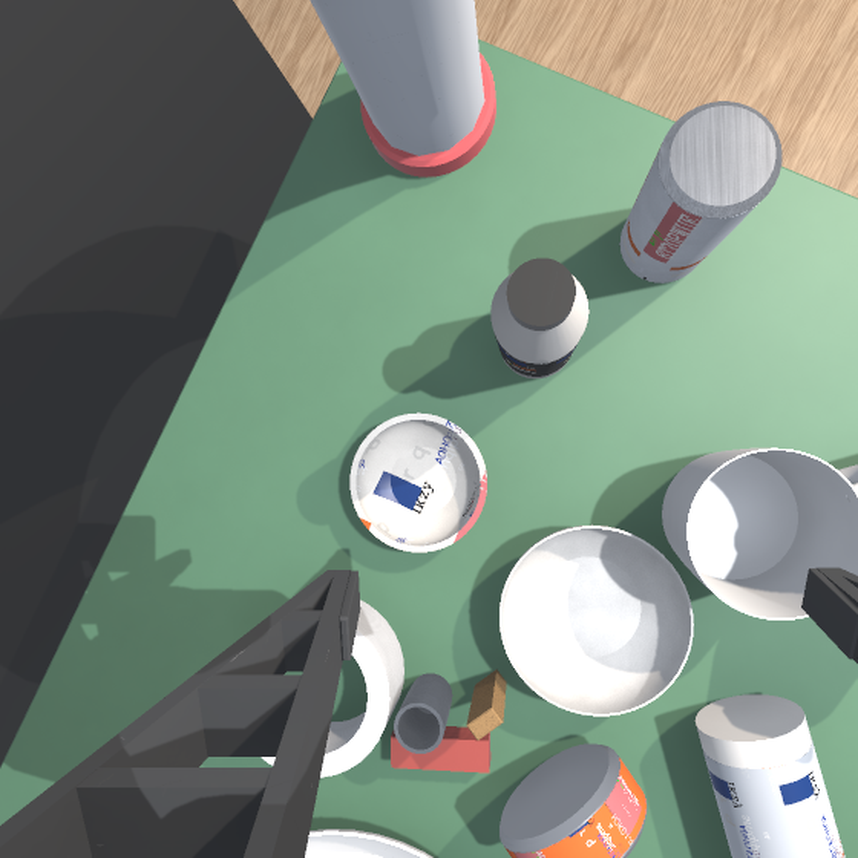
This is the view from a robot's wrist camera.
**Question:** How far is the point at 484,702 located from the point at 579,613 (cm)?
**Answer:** 8

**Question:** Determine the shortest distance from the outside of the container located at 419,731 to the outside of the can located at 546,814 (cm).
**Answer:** 6

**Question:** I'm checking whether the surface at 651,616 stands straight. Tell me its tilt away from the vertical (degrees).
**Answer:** 58

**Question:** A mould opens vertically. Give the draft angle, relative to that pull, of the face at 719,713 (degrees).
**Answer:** 0

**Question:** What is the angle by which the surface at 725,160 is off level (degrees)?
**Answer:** 0

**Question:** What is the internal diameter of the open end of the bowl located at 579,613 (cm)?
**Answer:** 11

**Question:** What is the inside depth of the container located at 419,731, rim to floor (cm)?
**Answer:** 5

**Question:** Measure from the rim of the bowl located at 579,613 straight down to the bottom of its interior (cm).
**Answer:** 3

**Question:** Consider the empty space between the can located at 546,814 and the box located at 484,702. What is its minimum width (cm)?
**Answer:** 5

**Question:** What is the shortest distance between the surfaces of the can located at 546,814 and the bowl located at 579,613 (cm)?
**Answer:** 2

